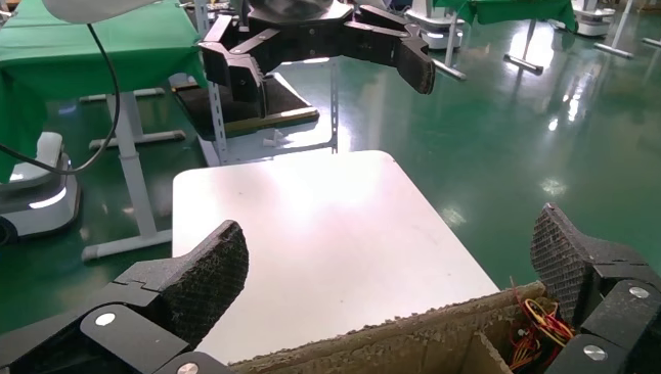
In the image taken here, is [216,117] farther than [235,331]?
Yes

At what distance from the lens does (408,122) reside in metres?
2.944

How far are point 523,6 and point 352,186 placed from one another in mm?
2924

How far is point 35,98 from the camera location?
136.4cm

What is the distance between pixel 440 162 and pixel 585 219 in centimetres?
79.6

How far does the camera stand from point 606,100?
3.217 m

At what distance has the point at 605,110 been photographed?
10.078 ft

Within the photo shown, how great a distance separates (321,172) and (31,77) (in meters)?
0.858

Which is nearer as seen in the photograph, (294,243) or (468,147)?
(294,243)

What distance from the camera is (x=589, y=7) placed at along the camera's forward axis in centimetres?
481.8

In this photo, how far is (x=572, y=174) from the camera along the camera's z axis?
2.354m

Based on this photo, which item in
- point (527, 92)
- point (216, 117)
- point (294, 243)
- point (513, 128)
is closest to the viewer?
point (294, 243)

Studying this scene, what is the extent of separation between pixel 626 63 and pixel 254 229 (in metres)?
4.353

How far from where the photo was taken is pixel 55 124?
2.687 m

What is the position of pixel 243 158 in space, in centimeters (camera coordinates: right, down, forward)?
(-33.3, -10.8, 173.8)

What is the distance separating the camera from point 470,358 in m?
0.449

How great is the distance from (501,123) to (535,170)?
610mm

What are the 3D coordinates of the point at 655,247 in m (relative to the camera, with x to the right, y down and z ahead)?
(1.407, 0.264, 1.837)

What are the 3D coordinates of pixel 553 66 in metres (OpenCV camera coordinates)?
(2.000, -1.082, 3.885)

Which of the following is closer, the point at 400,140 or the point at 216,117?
the point at 216,117

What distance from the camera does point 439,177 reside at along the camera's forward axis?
7.739ft

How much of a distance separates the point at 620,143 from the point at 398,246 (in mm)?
2414

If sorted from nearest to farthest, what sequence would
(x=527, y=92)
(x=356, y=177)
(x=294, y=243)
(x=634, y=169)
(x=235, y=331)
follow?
(x=235, y=331), (x=294, y=243), (x=356, y=177), (x=634, y=169), (x=527, y=92)
